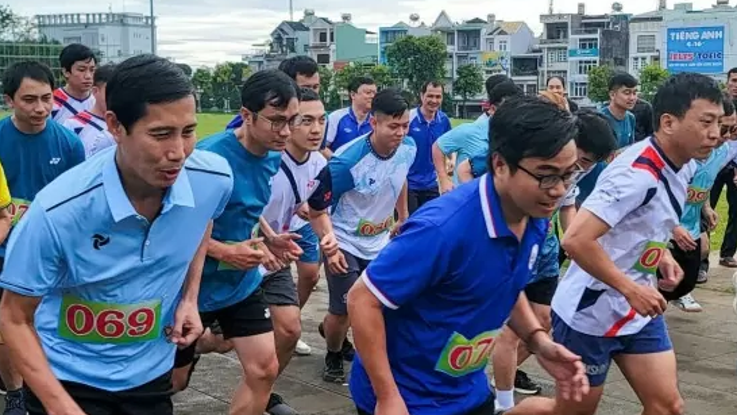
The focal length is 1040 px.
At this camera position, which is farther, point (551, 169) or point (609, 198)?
point (609, 198)

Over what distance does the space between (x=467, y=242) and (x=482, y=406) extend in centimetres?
61

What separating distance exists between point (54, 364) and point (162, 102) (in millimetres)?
897

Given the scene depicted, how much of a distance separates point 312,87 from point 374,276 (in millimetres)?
4510

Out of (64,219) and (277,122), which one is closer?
(64,219)

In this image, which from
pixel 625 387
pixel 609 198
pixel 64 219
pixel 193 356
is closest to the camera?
pixel 64 219

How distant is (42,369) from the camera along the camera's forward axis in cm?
295

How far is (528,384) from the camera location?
6829 millimetres

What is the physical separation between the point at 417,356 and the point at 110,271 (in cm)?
99

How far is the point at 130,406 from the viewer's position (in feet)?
10.6

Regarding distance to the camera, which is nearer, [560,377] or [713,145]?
[560,377]

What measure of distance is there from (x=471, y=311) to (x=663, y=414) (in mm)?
1366

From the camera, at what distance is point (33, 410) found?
3197 millimetres

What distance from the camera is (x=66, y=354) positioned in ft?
10.6

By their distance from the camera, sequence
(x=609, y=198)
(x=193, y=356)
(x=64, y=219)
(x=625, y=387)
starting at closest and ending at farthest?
(x=64, y=219) < (x=609, y=198) < (x=193, y=356) < (x=625, y=387)

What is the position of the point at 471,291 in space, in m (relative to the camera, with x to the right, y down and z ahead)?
(0.32, 0.26, 3.24)

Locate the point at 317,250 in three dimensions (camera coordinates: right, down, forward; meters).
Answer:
(-0.33, 0.28, 6.71)

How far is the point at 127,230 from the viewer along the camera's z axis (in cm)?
317

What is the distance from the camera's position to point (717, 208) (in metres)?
16.8

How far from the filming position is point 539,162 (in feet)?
10.2

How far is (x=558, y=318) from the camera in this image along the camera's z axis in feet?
14.7

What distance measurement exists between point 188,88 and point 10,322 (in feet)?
2.76

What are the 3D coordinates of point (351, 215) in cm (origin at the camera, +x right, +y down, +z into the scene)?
(-11, 5, 700)
